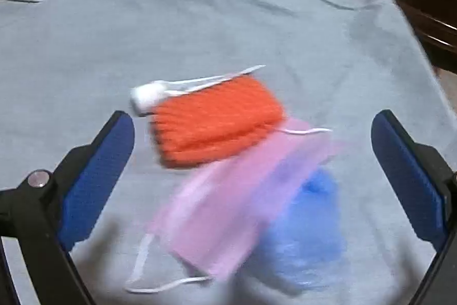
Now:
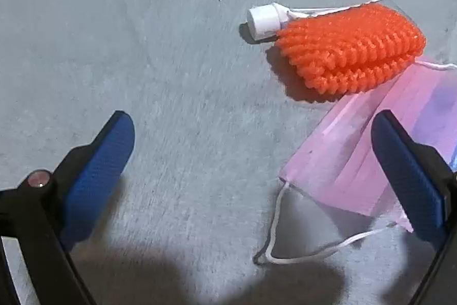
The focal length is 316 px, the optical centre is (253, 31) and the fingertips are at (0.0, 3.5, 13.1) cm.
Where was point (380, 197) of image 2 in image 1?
[211, 250]
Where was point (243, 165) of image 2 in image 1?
[120, 219]
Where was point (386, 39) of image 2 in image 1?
[236, 117]
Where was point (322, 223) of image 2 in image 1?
[172, 266]
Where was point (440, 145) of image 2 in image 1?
[264, 216]
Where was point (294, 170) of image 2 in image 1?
[157, 224]
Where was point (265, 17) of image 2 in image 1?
[146, 94]
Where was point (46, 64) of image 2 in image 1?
out of view
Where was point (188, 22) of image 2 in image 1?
[93, 97]
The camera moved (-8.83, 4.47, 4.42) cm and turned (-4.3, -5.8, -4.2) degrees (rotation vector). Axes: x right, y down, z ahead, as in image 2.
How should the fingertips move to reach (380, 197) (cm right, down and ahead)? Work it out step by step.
Match in image 1: (211, 250)
Lens distortion: too large to triangulate
Depth ≈ 16.0 cm
Right of the camera ≈ 7.6 cm
Down from the camera ≈ 10.0 cm
From the fingertips = (right, down, depth) − fingertips = (7.6, 10.0, 16.0) − (0.0, 3.5, 13.1) = (7.6, 6.5, 2.9) cm
If I closed now, would that point be between the fingertips? no
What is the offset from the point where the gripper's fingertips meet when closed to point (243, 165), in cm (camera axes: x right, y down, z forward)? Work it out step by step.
Match in image 1: (120, 219)
Lens distortion: too large to triangulate
Depth ≈ 17.9 cm
Right of the camera ≈ -0.6 cm
Down from the camera ≈ 8.1 cm
From the fingertips = (right, down, depth) − fingertips = (-0.6, 8.1, 17.9) − (0.0, 3.5, 13.1) = (-0.6, 4.6, 4.8) cm
If I closed now, would that point be between the fingertips? no
